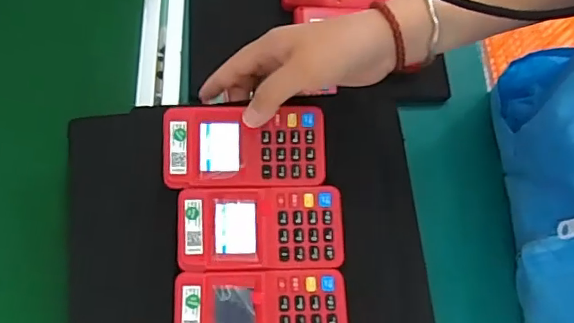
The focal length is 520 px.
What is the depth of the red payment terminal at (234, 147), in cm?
39.4
